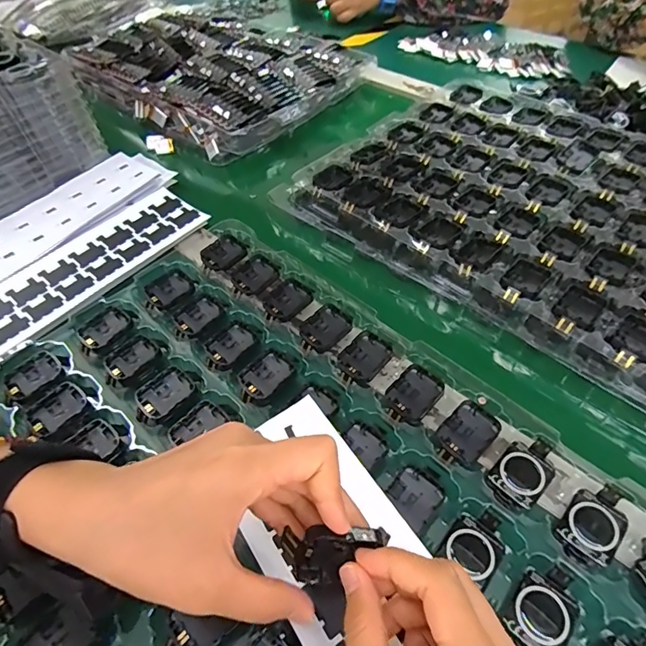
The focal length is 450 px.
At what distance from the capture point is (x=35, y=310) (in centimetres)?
41.7

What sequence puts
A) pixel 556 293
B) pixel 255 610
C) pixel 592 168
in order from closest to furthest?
pixel 255 610 → pixel 556 293 → pixel 592 168

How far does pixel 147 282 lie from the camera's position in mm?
422

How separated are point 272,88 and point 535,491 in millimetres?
588

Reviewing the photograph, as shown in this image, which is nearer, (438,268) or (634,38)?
(438,268)

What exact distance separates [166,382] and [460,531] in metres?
0.237

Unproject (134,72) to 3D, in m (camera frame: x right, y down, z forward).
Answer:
(-0.281, -0.373, 0.674)

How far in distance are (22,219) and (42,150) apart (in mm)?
80

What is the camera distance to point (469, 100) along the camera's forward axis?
0.600 m

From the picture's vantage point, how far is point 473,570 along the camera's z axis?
10.67 inches

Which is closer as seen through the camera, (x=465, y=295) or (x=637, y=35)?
(x=465, y=295)

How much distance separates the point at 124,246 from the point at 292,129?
1.033ft

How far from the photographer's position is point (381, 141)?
0.544 m

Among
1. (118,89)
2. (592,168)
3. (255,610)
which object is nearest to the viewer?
(255,610)

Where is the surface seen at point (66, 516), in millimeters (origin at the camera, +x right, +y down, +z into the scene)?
(-109, 83, 193)

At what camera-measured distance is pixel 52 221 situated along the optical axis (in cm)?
49.4

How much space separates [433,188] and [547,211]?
116 mm

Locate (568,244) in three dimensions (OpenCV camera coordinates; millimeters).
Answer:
(229, -73, 421)

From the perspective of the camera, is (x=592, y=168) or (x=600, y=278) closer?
(x=600, y=278)

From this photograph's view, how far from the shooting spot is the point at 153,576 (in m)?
0.184

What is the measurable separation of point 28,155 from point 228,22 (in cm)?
46.6

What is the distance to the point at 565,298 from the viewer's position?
376 mm

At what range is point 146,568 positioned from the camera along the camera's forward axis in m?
0.184
